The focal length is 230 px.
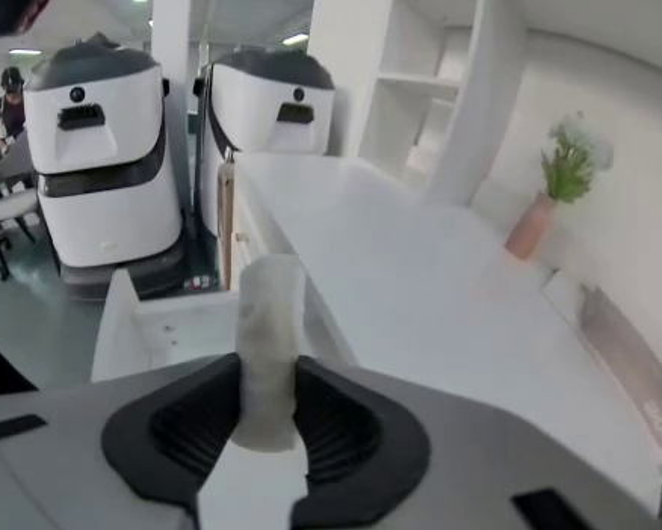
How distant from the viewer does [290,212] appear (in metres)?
0.334

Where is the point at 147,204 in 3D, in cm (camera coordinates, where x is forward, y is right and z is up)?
(68.0, -70.3, 23.3)

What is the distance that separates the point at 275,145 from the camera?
33.03 inches

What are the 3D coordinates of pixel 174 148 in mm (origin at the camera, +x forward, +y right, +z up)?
(1115, -965, 750)

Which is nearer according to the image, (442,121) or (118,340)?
(118,340)

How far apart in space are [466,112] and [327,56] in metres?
1.113

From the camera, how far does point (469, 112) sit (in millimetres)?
401

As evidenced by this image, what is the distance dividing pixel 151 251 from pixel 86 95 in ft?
2.191

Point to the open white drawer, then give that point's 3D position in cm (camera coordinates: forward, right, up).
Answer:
(147,319), at (19.3, -19.4, -6.4)

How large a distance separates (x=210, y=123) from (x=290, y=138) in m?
0.367

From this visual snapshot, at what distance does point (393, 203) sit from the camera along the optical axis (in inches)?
18.55

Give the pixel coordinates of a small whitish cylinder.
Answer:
(271, 345)

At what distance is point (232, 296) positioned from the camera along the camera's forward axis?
238mm

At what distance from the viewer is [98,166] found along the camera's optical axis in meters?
0.475

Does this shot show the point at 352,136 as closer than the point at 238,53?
No

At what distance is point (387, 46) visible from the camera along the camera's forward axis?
1.551 ft

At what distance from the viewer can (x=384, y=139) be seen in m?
0.677

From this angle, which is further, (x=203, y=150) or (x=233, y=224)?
(x=203, y=150)

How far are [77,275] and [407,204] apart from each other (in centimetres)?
124.1
